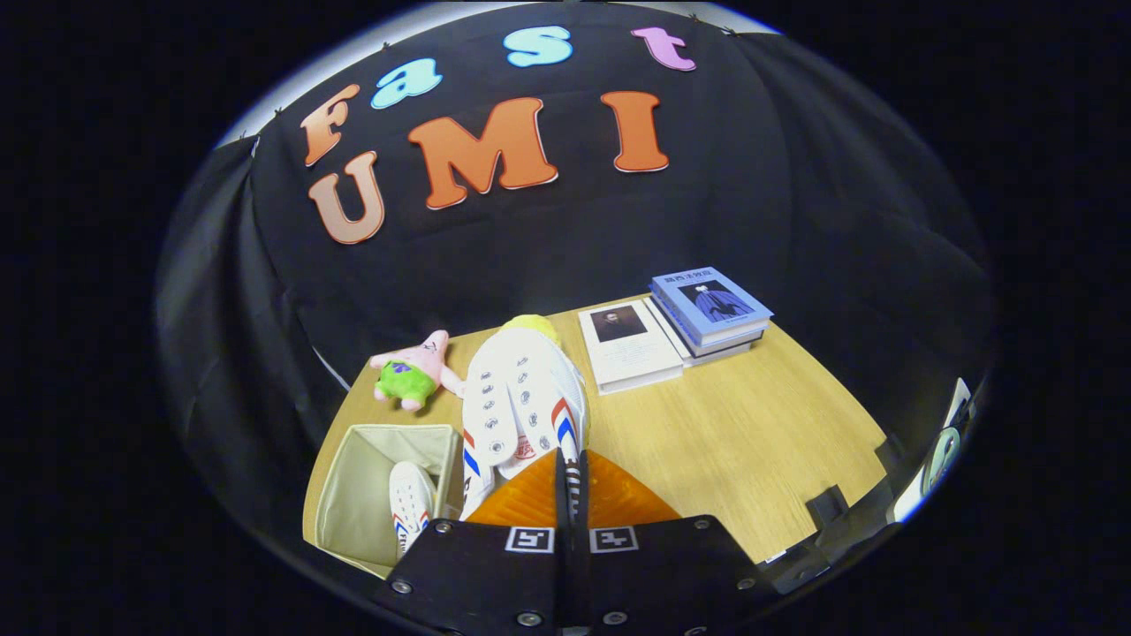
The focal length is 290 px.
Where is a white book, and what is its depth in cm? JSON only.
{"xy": [633, 356], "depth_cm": 52.1}
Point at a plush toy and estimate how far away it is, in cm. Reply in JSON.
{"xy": [413, 369], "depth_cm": 51.4}
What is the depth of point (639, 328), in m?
0.598
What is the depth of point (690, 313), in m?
0.503
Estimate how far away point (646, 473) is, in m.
0.345
